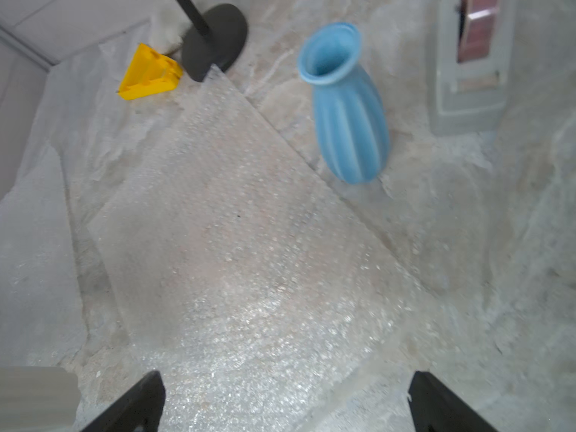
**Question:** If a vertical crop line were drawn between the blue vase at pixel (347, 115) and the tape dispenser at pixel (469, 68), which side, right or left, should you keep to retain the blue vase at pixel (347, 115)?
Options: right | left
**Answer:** left

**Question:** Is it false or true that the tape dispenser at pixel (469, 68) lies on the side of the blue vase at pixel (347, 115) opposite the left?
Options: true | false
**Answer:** true

